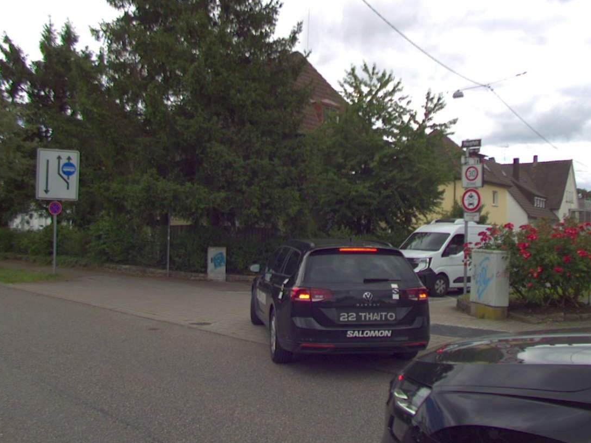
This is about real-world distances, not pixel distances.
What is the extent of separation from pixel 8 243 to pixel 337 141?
1801 centimetres

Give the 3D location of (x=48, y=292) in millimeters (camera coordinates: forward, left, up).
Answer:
(13431, 6105, -1716)

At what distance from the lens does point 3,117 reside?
19.7 metres

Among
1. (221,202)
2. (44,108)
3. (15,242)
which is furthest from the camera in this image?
(44,108)

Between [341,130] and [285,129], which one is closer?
[285,129]

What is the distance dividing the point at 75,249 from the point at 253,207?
9.94m

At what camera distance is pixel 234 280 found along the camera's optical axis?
60.8 ft

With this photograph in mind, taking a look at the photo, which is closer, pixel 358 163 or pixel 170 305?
pixel 170 305

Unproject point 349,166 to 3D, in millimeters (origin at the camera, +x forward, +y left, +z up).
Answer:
(23980, -2363, 2350)

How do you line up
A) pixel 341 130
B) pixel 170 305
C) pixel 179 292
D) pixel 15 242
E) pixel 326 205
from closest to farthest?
pixel 170 305 < pixel 179 292 < pixel 326 205 < pixel 341 130 < pixel 15 242

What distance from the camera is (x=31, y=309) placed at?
10.5m

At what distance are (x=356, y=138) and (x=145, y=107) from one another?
11070mm

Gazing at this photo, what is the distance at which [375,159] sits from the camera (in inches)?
926

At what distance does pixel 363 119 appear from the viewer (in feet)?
81.4

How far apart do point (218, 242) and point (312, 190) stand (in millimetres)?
3695

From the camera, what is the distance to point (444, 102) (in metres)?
25.6

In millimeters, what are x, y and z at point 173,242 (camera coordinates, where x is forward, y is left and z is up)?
(18839, 4233, -712)

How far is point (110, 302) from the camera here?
11697mm

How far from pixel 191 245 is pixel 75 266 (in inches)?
254

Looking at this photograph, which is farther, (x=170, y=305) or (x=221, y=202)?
(x=221, y=202)

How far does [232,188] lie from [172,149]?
3.72 meters

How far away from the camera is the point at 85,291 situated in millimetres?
13928

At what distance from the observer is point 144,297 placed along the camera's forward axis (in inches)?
507
